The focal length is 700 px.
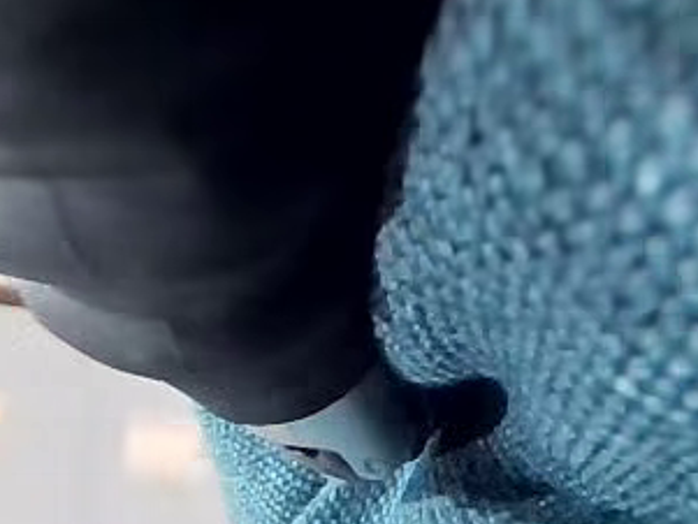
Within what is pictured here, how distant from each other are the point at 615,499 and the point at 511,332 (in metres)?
0.018

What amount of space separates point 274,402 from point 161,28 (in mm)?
36

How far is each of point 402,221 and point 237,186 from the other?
1.3 centimetres

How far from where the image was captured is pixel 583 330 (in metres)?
0.047

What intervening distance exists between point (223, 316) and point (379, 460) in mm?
33

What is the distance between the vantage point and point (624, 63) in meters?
0.039

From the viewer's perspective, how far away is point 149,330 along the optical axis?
0.061 m

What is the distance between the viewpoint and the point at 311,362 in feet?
0.214

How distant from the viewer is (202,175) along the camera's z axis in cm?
4.9

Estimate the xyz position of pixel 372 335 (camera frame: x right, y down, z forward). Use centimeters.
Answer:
(0.2, 0.7, 6.6)

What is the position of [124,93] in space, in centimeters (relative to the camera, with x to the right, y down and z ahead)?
(-1.3, -1.0, 4.6)

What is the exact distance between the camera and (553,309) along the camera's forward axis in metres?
0.049

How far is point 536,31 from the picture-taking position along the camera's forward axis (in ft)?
0.135

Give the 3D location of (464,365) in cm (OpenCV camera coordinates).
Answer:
(1.0, 0.9, 6.1)

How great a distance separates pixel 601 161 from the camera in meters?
0.041

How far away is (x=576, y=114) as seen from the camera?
4.1 cm
